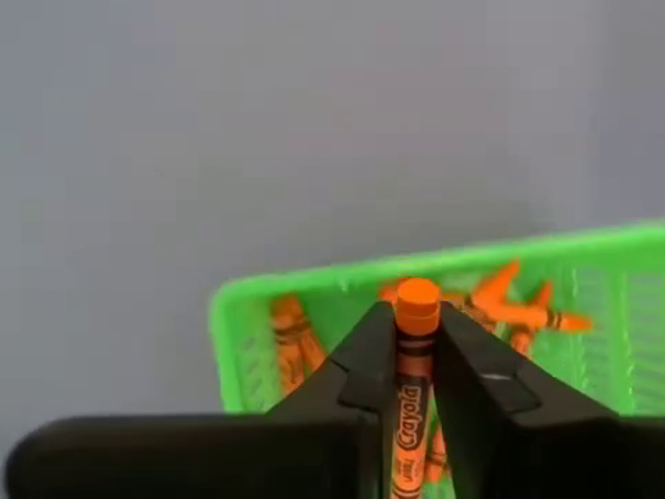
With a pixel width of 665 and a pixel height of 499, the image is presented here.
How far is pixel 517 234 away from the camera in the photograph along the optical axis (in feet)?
0.621

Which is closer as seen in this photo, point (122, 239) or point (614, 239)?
point (614, 239)

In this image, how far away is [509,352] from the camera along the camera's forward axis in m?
0.073

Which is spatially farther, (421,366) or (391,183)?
(391,183)

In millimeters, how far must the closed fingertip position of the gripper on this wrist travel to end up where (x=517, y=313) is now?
91

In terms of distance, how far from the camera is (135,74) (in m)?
0.178

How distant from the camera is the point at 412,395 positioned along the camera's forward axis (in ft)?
0.304

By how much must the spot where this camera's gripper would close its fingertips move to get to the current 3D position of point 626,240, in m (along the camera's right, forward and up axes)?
(0.073, 0.026, 0.020)

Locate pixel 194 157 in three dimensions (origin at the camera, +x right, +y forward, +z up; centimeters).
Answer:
(-5.3, 18.1, 3.6)

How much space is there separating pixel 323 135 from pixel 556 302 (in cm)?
12.2

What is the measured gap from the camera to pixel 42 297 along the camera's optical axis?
0.181 m

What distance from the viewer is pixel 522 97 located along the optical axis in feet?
0.611

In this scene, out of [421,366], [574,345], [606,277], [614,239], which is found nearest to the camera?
[421,366]

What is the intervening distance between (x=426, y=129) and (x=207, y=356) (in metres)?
0.129

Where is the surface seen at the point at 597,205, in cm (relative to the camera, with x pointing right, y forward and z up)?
(11.9, 19.1, 2.0)

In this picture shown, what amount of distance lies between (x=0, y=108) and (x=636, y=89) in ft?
0.851

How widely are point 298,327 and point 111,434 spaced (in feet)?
0.460

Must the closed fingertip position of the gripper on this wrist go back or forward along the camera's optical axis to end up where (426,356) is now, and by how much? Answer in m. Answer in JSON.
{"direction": "back", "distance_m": 0.018}

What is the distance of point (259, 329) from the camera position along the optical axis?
0.156 m

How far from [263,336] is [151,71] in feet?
0.361

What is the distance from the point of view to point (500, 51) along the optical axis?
18.4cm

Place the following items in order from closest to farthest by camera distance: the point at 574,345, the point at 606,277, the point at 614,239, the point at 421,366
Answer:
the point at 421,366 < the point at 614,239 < the point at 606,277 < the point at 574,345

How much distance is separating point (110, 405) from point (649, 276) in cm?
20.7

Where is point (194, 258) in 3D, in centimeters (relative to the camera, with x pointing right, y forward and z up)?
(-5.4, 18.3, -0.3)

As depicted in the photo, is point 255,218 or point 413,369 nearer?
point 413,369

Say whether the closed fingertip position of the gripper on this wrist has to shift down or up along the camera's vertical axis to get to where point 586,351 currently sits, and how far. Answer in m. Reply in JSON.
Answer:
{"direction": "down", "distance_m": 0.027}

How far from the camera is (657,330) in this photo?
149mm
